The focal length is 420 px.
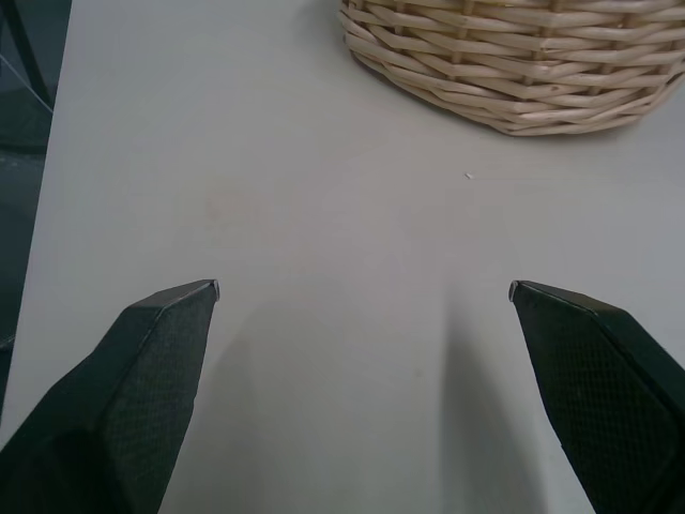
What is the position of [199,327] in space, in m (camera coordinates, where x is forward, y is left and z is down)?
(0.089, 0.029, 0.015)

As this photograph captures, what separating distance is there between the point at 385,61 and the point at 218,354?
0.547 feet

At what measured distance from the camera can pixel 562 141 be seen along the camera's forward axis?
0.208 meters

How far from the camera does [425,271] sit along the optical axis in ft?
0.480

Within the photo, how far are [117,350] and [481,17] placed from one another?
18.2 centimetres

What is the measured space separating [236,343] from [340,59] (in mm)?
187

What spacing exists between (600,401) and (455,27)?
165 mm

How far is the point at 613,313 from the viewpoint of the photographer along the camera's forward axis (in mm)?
71

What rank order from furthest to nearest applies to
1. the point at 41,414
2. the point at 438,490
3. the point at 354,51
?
1. the point at 354,51
2. the point at 438,490
3. the point at 41,414

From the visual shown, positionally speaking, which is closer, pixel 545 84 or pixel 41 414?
pixel 41 414

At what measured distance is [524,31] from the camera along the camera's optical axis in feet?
0.557

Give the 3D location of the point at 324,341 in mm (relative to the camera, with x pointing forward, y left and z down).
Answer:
(123, 3, 25)

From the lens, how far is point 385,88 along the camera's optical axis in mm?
227

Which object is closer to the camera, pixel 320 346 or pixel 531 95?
pixel 320 346

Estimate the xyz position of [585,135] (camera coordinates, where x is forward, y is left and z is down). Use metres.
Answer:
(0.212, -0.126, -0.061)

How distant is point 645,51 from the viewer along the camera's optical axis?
0.575 ft

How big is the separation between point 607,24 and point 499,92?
4.5 centimetres

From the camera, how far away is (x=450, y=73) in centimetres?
19.1

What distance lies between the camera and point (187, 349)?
0.082m

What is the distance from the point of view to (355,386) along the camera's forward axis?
4.52 inches

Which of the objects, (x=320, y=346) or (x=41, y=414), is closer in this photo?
(x=41, y=414)

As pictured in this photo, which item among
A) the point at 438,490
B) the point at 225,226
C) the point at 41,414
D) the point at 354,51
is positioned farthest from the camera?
the point at 354,51

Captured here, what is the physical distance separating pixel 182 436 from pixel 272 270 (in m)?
0.067
